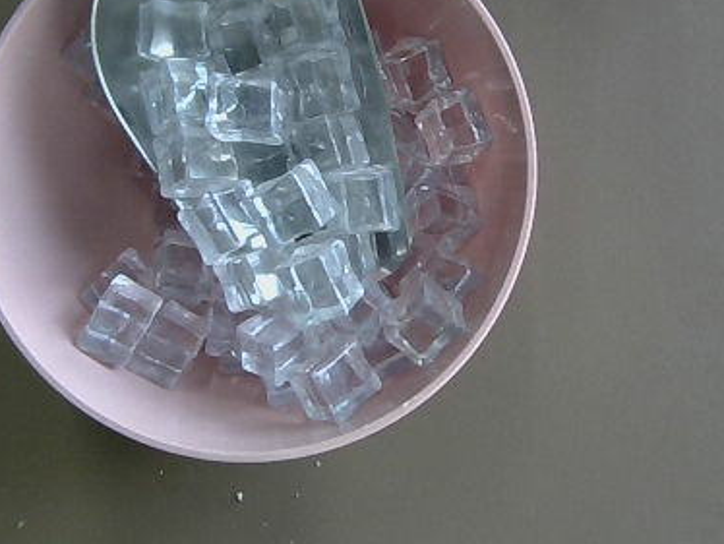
Input: The spot at (614, 515) is how far from the camera?
A) 8.5 in
B) 15.4 in
Output: B)
Input: Give an estimate of the distance between the spot at (275, 291) and the spot at (126, 262).
A) 3.2 in
B) 2.1 in
Output: A)
Input: Give the depth of the spot at (126, 262) relative to the camera.
A) 9.9 in
B) 14.4 in
Output: B)
